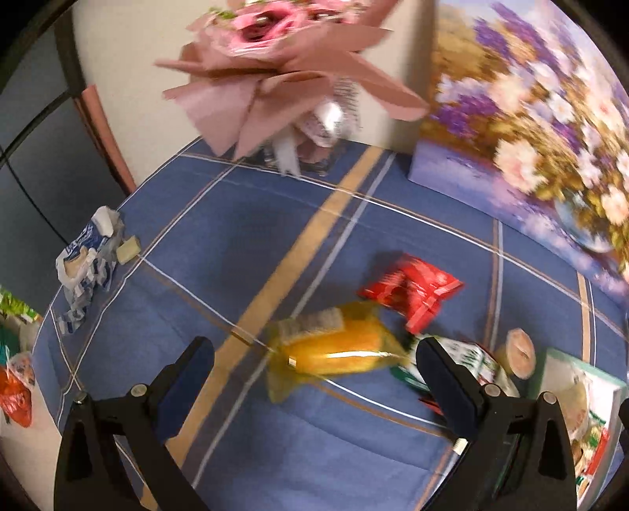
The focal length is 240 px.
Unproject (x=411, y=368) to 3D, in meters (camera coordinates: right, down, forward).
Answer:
(0.076, 0.076, 0.164)

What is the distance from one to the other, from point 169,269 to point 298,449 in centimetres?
24.9

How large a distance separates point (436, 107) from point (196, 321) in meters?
0.388

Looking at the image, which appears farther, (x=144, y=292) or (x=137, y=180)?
(x=137, y=180)

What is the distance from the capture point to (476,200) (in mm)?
284

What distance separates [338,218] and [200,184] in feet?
0.806

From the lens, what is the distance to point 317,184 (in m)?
0.331

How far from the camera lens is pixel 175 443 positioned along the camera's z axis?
15.8 cm

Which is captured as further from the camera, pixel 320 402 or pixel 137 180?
pixel 137 180

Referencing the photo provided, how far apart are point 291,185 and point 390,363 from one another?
269 mm

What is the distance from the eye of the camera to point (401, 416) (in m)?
0.169

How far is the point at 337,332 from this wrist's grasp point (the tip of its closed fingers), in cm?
4.5

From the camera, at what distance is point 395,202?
30.3 centimetres

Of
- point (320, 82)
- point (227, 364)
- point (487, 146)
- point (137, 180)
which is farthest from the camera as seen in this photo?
point (137, 180)

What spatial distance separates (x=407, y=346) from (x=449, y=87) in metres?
0.309

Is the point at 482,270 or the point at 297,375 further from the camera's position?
the point at 482,270

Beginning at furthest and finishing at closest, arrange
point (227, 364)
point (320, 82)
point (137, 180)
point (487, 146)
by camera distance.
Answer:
point (137, 180), point (487, 146), point (227, 364), point (320, 82)

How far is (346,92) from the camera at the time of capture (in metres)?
0.211

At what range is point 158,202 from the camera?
1.145 ft

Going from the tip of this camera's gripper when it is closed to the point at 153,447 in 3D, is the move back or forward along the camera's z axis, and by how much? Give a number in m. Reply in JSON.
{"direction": "back", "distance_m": 0.091}

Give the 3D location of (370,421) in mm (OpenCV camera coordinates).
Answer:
(47, 126, 169)

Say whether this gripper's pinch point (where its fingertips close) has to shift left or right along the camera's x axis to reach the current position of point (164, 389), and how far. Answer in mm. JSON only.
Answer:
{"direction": "left", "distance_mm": 50}

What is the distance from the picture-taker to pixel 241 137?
24.1 cm

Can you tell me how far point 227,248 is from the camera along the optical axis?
10.93 inches

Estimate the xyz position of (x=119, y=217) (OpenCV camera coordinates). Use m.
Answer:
(-0.352, -0.095, 0.327)

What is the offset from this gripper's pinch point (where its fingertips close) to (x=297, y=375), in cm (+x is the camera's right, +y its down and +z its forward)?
(-1.2, 4.4, 3.8)

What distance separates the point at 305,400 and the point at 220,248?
19.7 cm
